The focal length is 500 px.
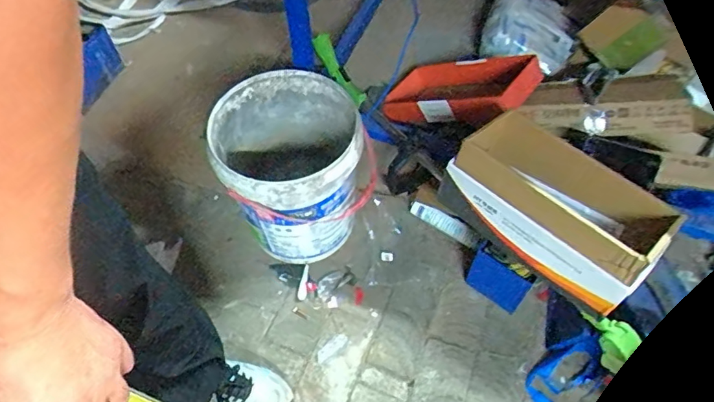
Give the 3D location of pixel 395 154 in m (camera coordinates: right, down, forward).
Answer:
(0.097, -0.117, 1.265)

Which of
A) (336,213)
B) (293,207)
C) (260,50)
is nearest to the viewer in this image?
(293,207)

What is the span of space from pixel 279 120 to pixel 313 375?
0.59 meters

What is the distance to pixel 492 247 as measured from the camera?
1050 mm

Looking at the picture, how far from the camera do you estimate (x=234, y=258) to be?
1.28 meters

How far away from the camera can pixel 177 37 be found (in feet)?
5.96

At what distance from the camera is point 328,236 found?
3.893 ft

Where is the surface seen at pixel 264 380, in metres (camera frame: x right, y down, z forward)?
(-0.190, 0.368, 1.025)

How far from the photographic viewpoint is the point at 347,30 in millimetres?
2010

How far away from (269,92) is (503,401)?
2.730 ft

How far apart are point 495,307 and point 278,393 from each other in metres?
0.52

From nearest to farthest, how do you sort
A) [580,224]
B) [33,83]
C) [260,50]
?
[33,83] < [580,224] < [260,50]

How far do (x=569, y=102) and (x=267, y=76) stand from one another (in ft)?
2.34

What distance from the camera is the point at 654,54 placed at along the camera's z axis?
4.429 ft

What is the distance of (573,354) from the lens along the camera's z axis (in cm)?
104.9

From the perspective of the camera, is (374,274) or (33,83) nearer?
(33,83)

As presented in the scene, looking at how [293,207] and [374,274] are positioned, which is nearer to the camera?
[293,207]

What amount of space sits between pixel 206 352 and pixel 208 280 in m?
0.35

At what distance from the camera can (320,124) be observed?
1208mm

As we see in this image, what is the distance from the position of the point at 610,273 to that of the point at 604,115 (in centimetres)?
47.0

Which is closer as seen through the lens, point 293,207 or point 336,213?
point 293,207

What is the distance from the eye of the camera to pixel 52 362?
0.36m

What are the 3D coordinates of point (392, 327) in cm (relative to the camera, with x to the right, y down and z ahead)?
(8.2, 28.9, 114.6)
